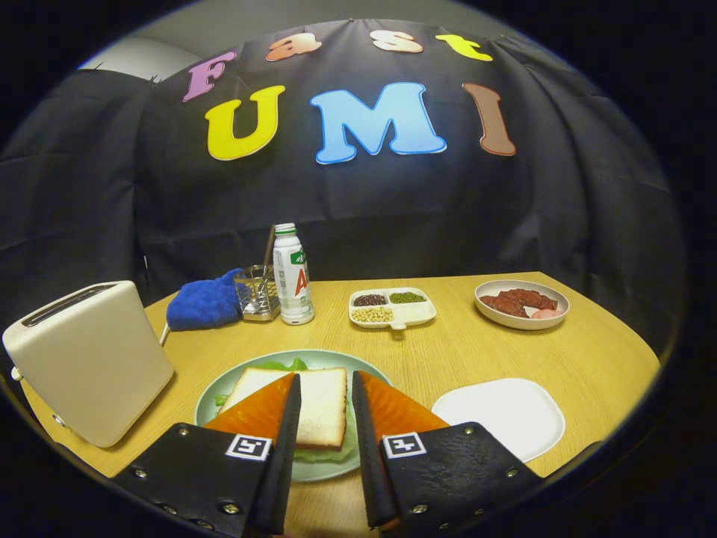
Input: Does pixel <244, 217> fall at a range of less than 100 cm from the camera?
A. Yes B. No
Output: A
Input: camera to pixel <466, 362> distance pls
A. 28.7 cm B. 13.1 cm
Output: A
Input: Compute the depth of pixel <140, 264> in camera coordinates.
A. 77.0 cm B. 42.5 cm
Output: A
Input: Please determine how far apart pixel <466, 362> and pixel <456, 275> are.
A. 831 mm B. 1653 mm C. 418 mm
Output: C
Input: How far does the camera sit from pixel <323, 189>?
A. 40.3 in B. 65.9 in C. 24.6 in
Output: C
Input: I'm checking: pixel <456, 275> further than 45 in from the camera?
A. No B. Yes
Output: A
